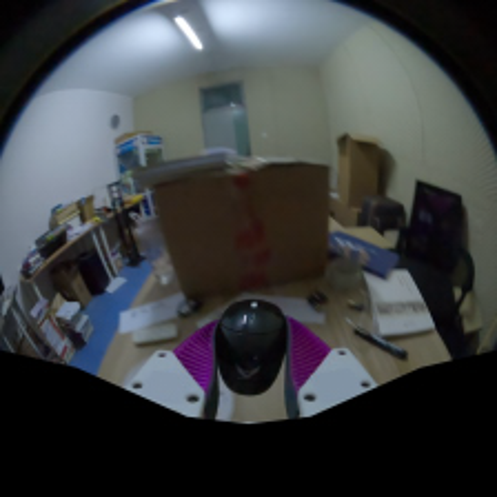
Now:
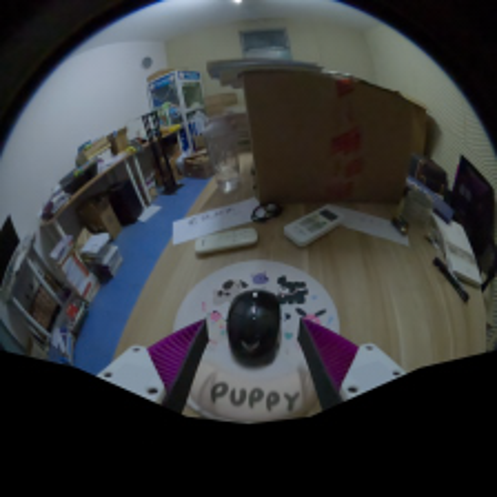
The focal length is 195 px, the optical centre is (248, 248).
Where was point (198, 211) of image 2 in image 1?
[139, 304]
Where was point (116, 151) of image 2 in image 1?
[84, 219]
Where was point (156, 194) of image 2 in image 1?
[122, 265]
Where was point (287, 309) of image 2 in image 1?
hidden
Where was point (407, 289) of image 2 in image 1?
hidden
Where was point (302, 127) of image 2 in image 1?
[206, 232]
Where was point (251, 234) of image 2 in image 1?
[172, 329]
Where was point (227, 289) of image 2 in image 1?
hidden
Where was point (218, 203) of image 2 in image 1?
[156, 295]
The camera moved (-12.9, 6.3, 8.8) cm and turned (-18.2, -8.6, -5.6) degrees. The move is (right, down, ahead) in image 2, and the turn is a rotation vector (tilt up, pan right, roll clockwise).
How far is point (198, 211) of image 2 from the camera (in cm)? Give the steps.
Match in image 1: (139, 304)
Lens distortion: too large to triangulate
Depth by eye ≈ 49.1 cm
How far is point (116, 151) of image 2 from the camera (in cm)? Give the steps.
Match in image 1: (84, 219)
Lens distortion: too large to triangulate
Depth by eye ≈ 175.1 cm
